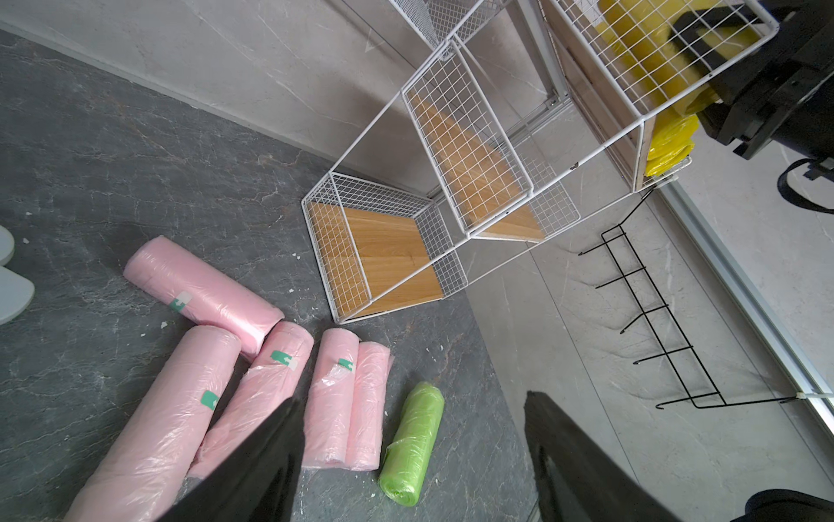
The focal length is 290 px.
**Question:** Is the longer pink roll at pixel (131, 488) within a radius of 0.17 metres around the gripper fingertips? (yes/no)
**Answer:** no

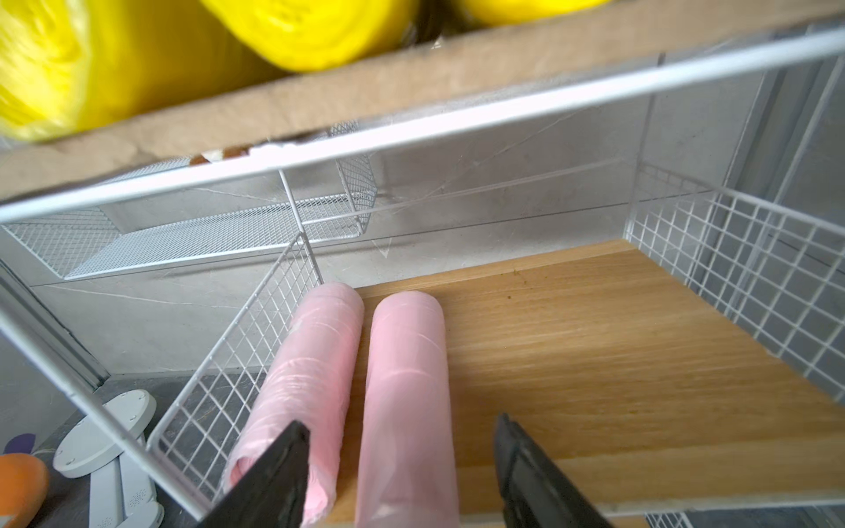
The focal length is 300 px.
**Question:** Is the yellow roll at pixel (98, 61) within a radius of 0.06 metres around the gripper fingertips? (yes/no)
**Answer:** no

